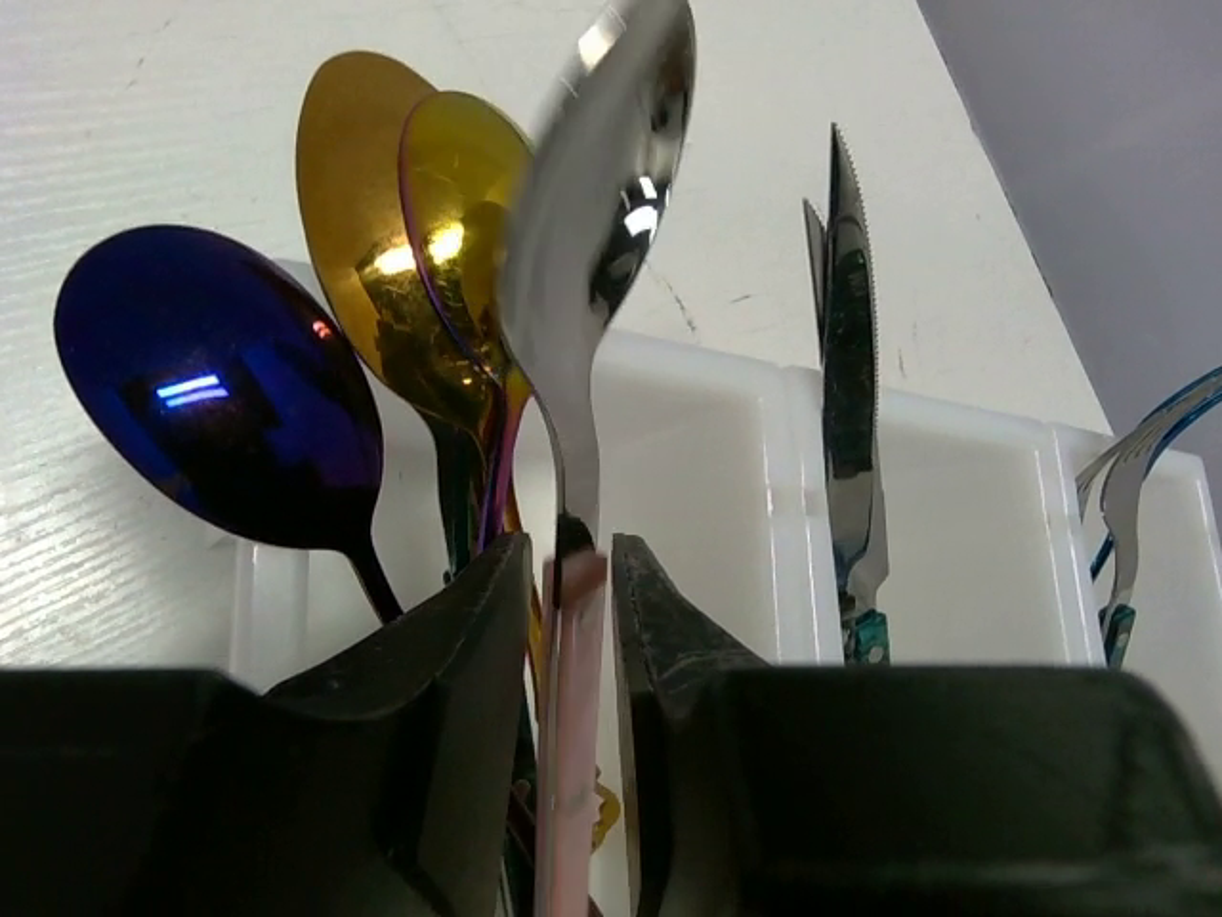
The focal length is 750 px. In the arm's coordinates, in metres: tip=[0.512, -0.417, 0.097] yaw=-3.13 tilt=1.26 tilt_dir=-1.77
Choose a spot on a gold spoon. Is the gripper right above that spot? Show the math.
Gold spoon: pixel (363, 94)
Where the gripper would land: (438, 593)
Gap right in the image ≈ -0.053 m
Gap up in the image ≈ 0.070 m
Image right, in the arm's axes = (cos(yaw), sin(yaw)) = (cos(-3.13), sin(-3.13)) = (-1.000, -0.012)
Image up, in the arm's axes = (-sin(yaw), cos(yaw)) = (0.012, -1.000)
Move = gap right × image right + gap up × image up = -0.053 × (-1.000, -0.012) + 0.070 × (0.012, -1.000) = (0.054, -0.069) m
New position = tip + move = (0.512, -0.417) + (0.054, -0.069) = (0.566, -0.486) m
Distance to move = √(0.054² + (-0.069)²) = 0.088 m
Lined up (within 0.02 m)? 0.088 ≥ 0.02, so no
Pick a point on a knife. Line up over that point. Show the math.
Knife: pixel (837, 249)
Where the gripper would land: (438, 593)
Gap right in the image ≈ 0.052 m
Gap up in the image ≈ 0.071 m
Image right, in the arm's axes = (cos(yaw), sin(yaw)) = (cos(-3.13), sin(-3.13)) = (-1.000, -0.012)
Image up, in the arm's axes = (-sin(yaw), cos(yaw)) = (0.012, -1.000)
Move = gap right × image right + gap up × image up = 0.052 × (-1.000, -0.012) + 0.071 × (0.012, -1.000) = (-0.051, -0.072) m
New position = tip + move = (0.512, -0.417) + (-0.051, -0.072) = (0.461, -0.489) m
Distance to move = √((-0.051)² + (-0.072)²) = 0.088 m
Lined up already (within 0.02 m)? 0.088 ≥ 0.02, so no
